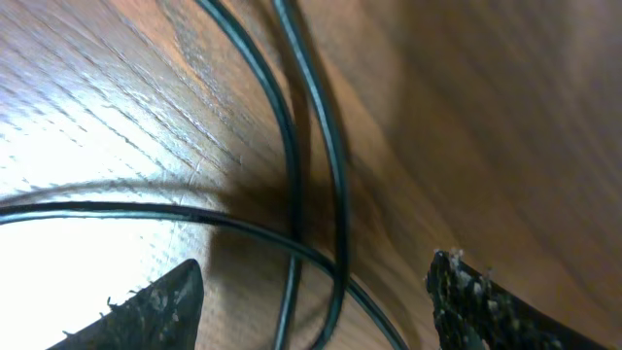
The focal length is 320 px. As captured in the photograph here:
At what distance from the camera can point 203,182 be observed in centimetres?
9.9

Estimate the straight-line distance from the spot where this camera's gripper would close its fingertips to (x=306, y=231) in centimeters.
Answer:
2.0

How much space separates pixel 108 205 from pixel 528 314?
0.367 ft

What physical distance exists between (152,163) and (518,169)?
0.420ft

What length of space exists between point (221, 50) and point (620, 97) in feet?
0.477

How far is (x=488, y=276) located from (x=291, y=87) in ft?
0.351

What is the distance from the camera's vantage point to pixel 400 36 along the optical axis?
0.099 m

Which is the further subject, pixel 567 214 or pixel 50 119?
pixel 567 214

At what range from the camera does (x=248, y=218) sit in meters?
0.104

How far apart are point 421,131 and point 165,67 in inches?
3.26

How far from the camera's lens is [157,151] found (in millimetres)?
94

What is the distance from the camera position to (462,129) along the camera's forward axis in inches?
4.32

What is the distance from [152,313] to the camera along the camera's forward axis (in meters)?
0.075

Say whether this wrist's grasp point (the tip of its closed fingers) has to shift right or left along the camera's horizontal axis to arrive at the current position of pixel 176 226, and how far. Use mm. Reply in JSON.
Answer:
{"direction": "left", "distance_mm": 42}

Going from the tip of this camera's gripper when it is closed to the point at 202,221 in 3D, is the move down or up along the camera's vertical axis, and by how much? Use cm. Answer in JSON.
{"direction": "up", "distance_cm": 2.0}

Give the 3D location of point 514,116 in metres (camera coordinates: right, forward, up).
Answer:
(0.074, 0.112, 0.021)

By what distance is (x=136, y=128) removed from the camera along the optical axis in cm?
9.2

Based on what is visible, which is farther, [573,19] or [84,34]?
[573,19]

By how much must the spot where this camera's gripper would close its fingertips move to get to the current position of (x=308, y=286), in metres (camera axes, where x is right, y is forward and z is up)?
(0.000, 0.018, -0.006)

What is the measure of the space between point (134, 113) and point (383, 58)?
7.7 cm

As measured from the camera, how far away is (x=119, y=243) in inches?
3.87

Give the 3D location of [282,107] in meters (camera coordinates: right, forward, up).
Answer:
(-0.008, 0.097, 0.020)

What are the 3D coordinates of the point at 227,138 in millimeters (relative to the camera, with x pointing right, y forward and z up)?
(-25, 97, 11)

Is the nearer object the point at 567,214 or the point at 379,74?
the point at 379,74

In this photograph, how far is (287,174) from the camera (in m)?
0.103
